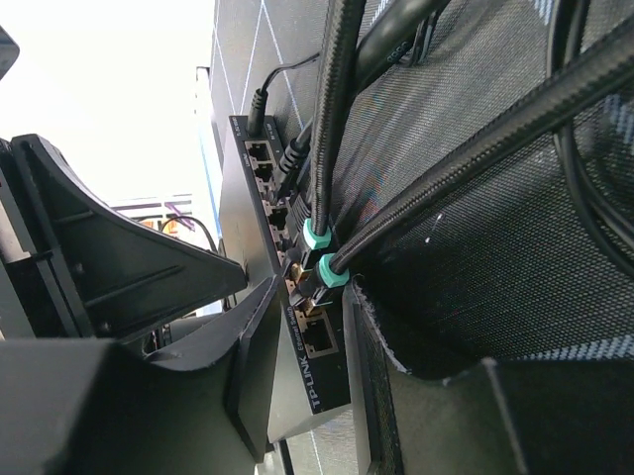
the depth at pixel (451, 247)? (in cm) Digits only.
9.9

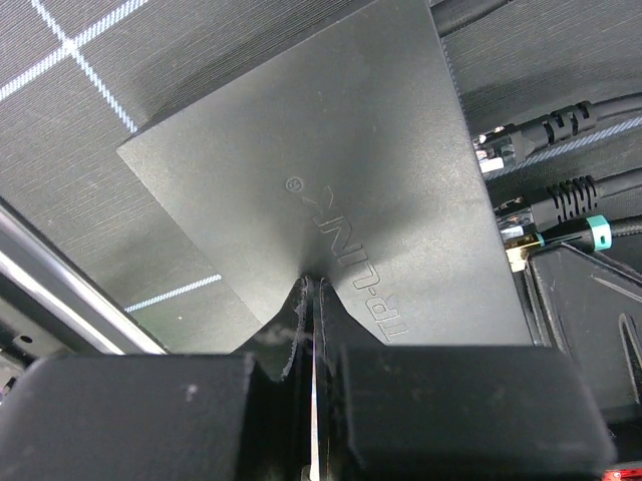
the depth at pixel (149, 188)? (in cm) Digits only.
13.0

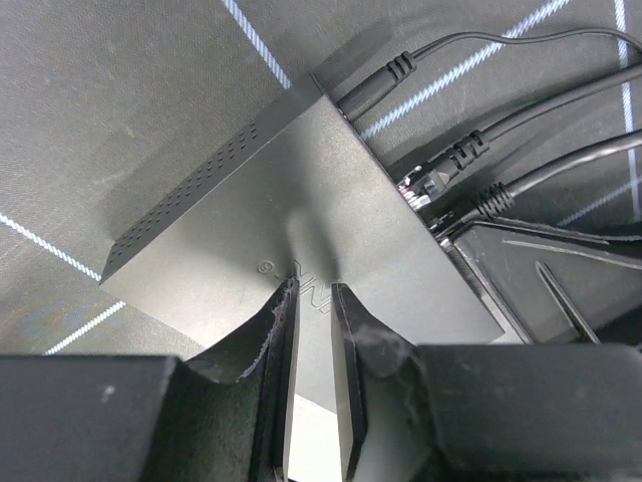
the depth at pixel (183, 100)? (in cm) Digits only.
12.6

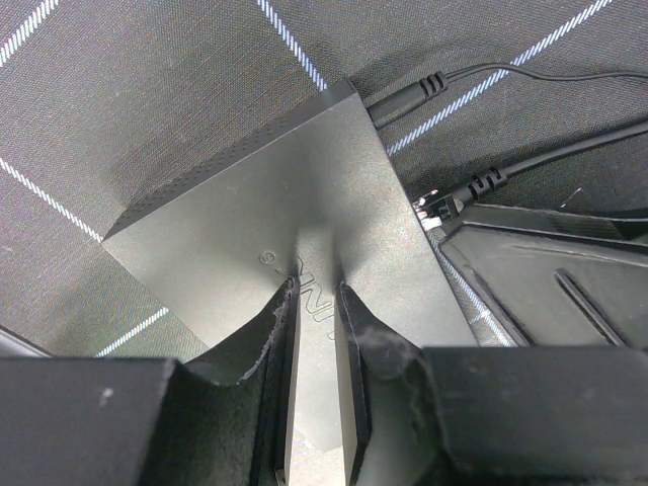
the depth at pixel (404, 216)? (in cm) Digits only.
14.3

